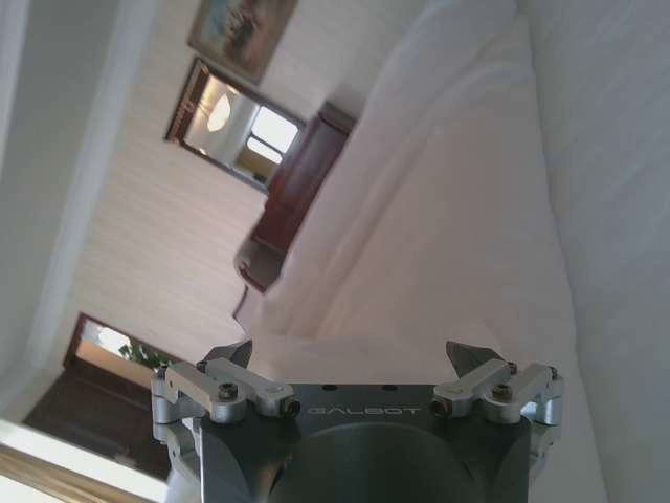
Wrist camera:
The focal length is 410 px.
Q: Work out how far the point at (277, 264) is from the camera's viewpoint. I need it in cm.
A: 328.5 centimeters
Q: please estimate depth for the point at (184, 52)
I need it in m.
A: 2.984 meters
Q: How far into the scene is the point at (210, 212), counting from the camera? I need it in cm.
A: 358.5 centimeters
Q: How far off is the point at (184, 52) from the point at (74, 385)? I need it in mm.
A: 3674 millimeters
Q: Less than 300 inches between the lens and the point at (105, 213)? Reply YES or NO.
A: YES
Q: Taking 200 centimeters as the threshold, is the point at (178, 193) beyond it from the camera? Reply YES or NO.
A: YES
